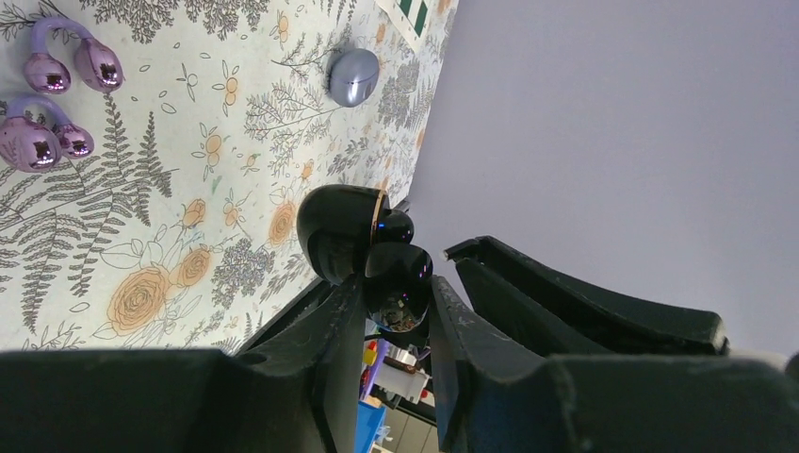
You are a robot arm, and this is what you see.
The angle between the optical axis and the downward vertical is 79 degrees.
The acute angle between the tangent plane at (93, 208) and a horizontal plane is 0 degrees.
